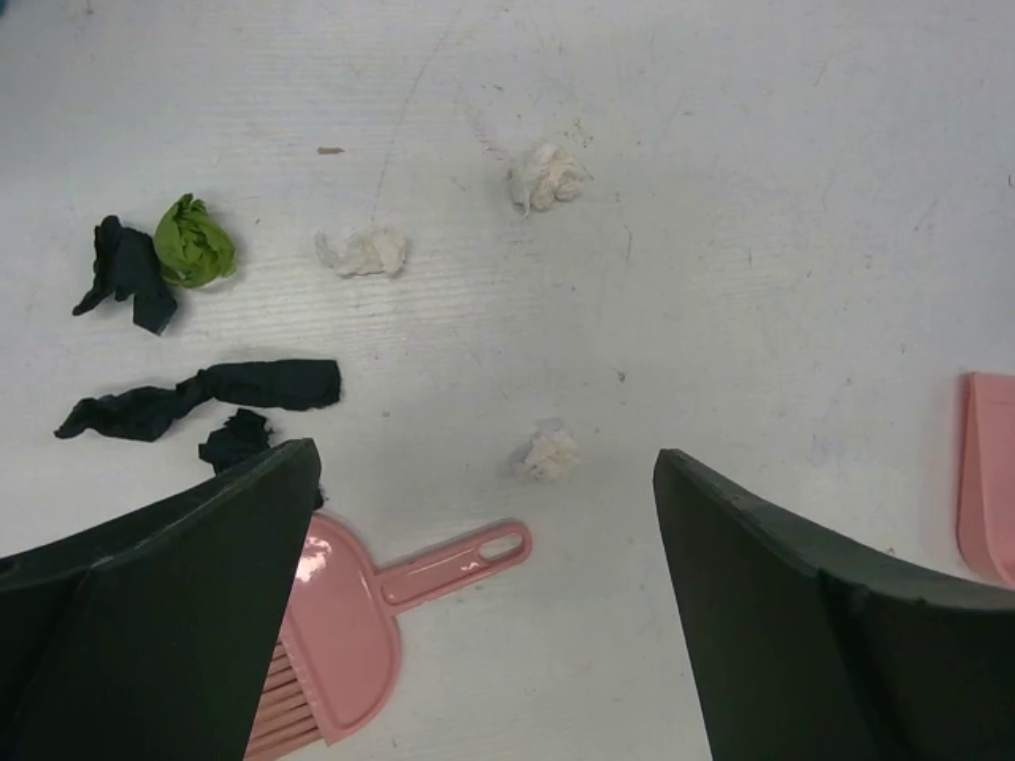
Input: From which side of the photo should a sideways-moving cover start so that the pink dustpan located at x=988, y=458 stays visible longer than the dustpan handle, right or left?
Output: Left.
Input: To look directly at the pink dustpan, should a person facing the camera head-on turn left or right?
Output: Left.
